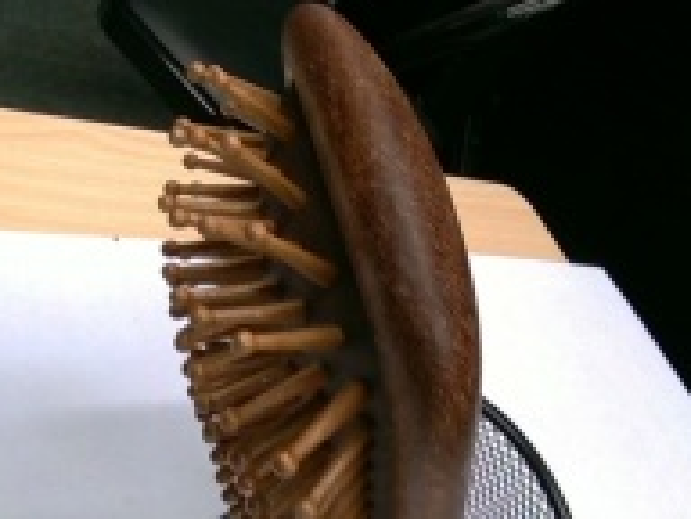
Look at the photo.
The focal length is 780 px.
Depth to the wooden hairbrush at (x=358, y=333), please.
Answer: From where the picture was taken, the wooden hairbrush at (x=358, y=333) is about 3.9 inches away.
In this image, is the point at (x=350, y=91) over 2 inches away from the camera? Write 1 for yes and 0 for no.
Answer: 1
Roughly how much farther back than the point at (x=257, y=398) is the point at (x=566, y=423)?
Answer: Relative to the point at (x=257, y=398), the point at (x=566, y=423) is further back by 13.8 inches.
Estimate the camera's range to the point at (x=484, y=200).
Answer: The range from the camera to the point at (x=484, y=200) is 23.8 inches.
